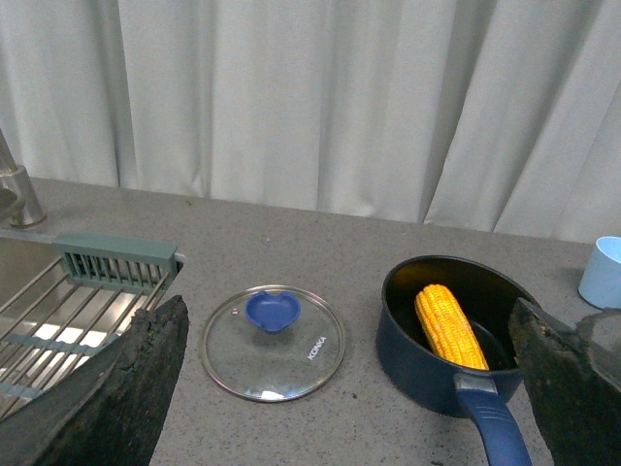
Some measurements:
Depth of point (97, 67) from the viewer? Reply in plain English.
In this image, the depth of point (97, 67) is roughly 64 centimetres.
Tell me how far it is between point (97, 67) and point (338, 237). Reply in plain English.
The actual distance between point (97, 67) and point (338, 237) is close to 49 centimetres.
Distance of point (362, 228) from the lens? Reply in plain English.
The depth of point (362, 228) is 68 centimetres.
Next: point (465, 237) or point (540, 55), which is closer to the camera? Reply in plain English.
In the comparison between point (465, 237) and point (540, 55), the closer to the camera is point (540, 55).
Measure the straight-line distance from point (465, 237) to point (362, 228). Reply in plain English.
Point (362, 228) lies at a distance from point (465, 237) of about 18 centimetres.
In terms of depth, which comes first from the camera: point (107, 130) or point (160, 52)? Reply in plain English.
Measured from the camera, the closer of point (107, 130) and point (160, 52) is point (160, 52).
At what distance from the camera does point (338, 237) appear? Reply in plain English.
Point (338, 237) has a depth from the camera of 66 centimetres.
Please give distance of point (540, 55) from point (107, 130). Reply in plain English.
The Euclidean distance from point (540, 55) to point (107, 130) measures 72 centimetres.
